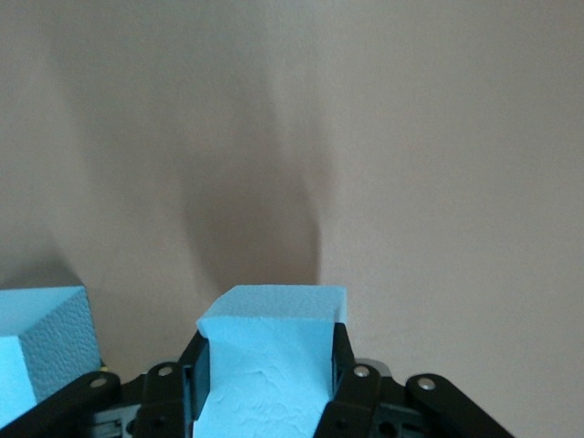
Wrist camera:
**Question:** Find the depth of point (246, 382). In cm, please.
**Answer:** 14.0 cm

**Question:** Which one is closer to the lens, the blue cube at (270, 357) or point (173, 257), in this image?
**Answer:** the blue cube at (270, 357)

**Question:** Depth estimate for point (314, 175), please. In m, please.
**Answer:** 0.213 m

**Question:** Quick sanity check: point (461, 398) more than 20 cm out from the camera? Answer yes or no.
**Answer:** no

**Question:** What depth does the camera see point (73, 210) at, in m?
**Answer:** 0.212 m

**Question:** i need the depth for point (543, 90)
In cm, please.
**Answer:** 20.7 cm

